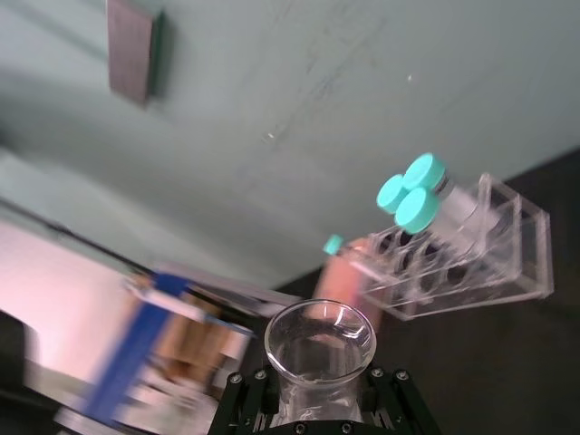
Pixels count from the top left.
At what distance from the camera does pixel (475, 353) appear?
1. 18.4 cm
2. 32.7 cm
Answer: 2
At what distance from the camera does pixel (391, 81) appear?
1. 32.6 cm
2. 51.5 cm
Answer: 2
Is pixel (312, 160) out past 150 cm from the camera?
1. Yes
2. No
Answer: 2
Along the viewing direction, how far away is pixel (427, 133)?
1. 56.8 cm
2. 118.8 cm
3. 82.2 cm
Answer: 1
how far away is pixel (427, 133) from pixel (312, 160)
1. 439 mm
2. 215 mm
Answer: 2
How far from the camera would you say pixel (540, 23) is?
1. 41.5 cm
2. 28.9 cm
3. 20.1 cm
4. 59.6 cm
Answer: 1
